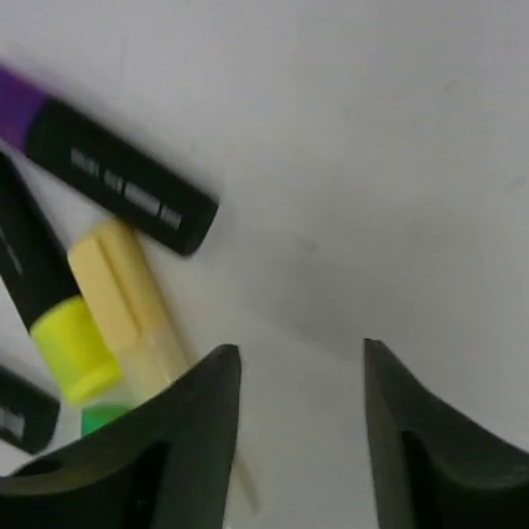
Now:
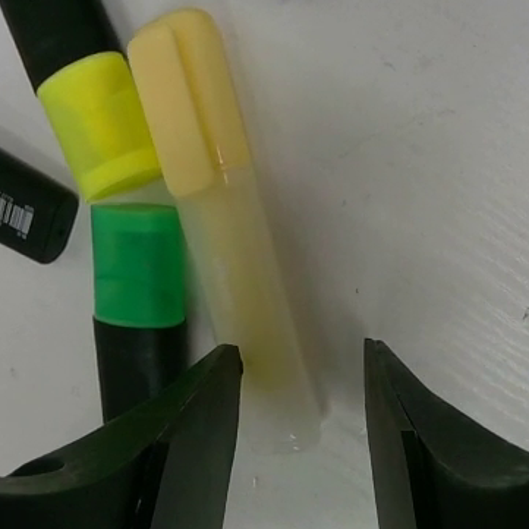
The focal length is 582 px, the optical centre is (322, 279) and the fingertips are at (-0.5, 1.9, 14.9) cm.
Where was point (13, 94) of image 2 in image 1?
[19, 349]
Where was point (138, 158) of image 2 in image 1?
[103, 372]
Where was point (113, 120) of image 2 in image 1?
[83, 345]
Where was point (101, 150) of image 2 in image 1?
[77, 368]
